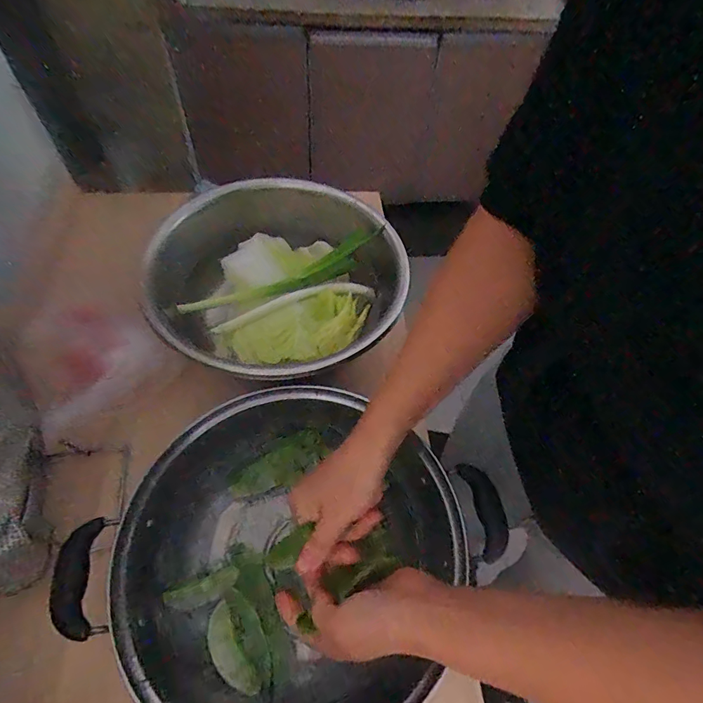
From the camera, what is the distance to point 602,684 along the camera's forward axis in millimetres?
216

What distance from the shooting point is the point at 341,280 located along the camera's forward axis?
51.9 centimetres

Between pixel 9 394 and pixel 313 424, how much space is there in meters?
0.282

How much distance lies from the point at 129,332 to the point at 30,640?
0.274 m

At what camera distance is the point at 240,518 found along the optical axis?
391 mm

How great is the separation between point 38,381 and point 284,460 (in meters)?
0.245

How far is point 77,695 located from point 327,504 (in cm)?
25.0

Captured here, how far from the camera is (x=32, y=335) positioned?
0.387 meters

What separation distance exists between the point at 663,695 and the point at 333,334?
36.1 centimetres

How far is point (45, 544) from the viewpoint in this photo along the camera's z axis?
0.377m

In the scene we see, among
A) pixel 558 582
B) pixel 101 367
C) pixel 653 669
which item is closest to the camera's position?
pixel 653 669

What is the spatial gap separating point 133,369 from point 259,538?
8.76 inches

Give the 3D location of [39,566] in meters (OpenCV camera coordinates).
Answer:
(-0.272, 0.187, 0.366)

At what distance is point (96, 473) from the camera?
425 millimetres

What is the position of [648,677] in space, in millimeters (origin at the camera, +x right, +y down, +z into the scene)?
(147, 161, 208)

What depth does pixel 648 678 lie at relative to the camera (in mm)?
208

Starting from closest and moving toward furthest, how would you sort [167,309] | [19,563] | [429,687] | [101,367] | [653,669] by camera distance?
1. [653,669]
2. [429,687]
3. [19,563]
4. [101,367]
5. [167,309]

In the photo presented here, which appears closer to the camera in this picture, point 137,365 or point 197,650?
point 197,650

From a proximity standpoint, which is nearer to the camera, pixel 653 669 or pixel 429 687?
pixel 653 669

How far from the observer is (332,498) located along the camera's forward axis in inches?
12.42

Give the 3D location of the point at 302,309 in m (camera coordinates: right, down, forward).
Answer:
(-0.058, -0.050, 0.500)

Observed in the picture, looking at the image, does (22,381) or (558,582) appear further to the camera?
(22,381)

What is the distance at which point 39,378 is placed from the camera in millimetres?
400
